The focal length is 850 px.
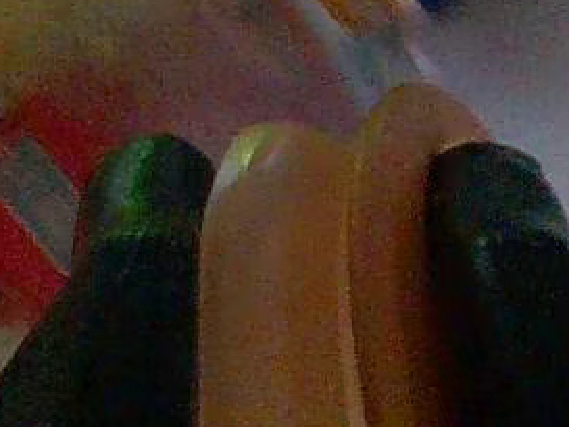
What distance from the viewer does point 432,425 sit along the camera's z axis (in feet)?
0.235

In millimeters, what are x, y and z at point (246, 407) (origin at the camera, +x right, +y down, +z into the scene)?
(-3, 17, 74)

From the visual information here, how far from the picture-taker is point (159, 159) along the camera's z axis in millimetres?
91

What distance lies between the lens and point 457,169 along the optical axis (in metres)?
0.090

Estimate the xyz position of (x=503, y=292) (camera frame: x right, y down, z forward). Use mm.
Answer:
(18, 6, 71)

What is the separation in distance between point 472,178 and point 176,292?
0.034m

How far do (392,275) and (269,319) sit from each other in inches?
0.49

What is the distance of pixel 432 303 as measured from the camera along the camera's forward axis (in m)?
0.080

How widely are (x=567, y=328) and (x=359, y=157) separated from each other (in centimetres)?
3.1

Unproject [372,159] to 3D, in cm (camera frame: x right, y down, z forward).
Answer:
(0.9, -0.6, 9.0)

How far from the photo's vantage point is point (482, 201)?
83mm

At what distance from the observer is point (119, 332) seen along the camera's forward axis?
6.6cm

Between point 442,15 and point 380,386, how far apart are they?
414mm

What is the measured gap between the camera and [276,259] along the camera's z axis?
0.080 metres

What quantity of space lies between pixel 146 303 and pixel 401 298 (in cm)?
2.4

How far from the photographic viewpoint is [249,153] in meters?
0.094

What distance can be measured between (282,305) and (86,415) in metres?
0.022

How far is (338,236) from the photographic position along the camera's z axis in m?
0.082
